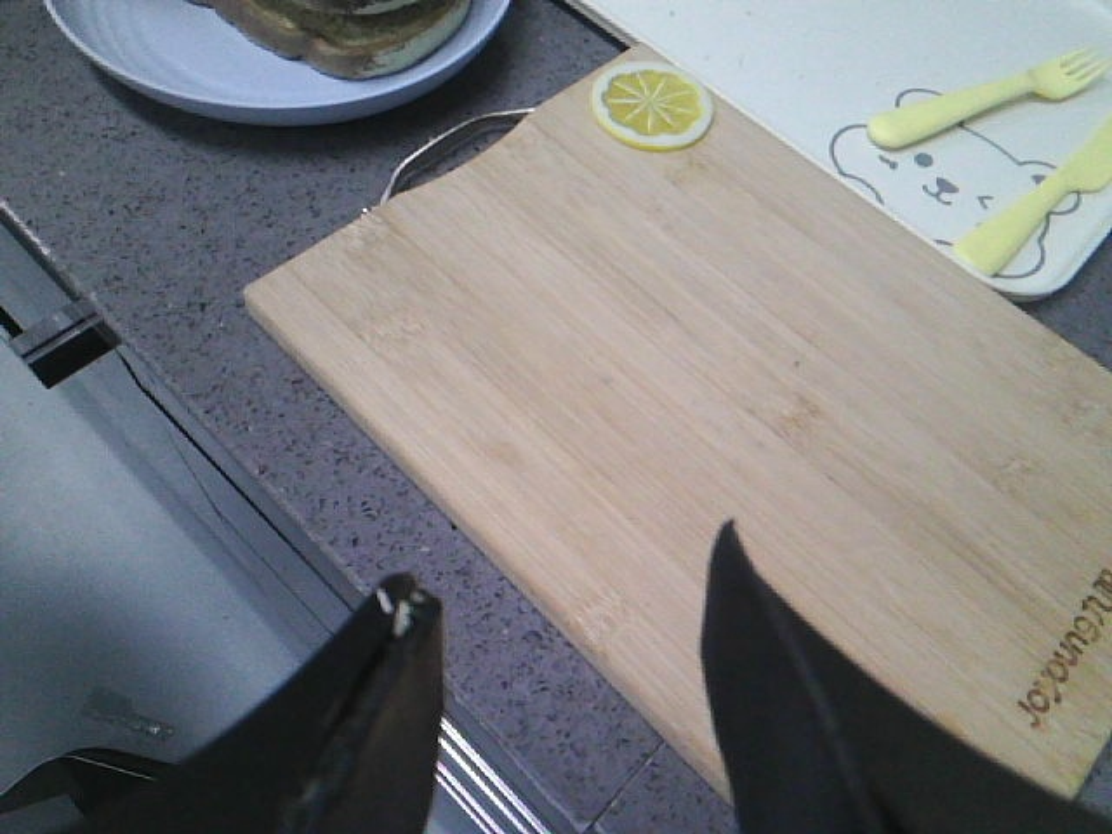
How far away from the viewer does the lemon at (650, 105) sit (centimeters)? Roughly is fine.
roughly 41 cm

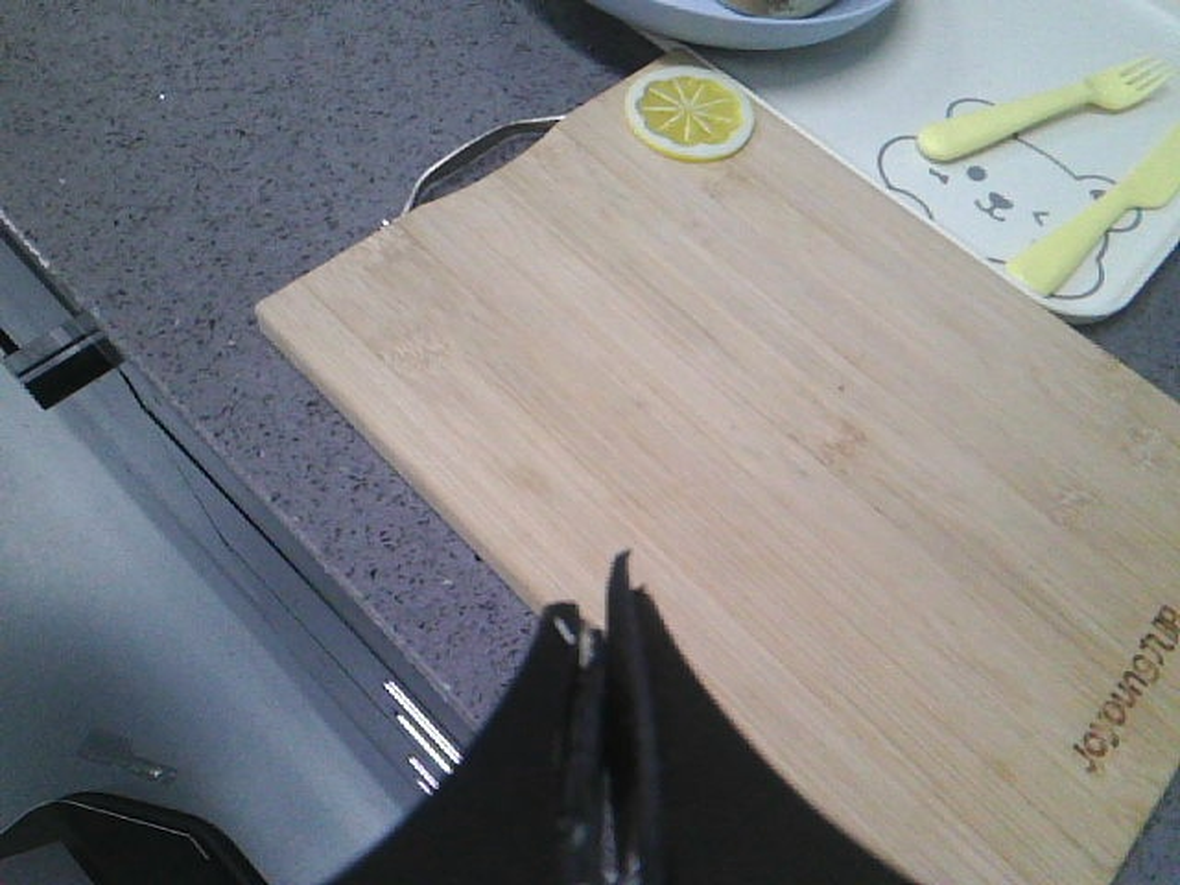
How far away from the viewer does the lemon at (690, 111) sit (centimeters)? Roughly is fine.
roughly 41 cm

